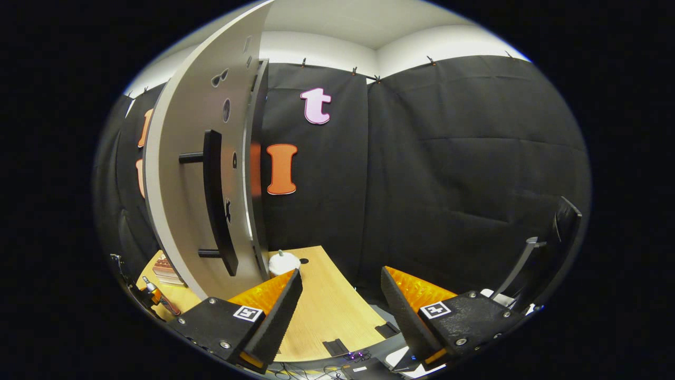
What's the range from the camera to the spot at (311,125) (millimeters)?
288
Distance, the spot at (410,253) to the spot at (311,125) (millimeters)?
330
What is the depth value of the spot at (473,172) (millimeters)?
180
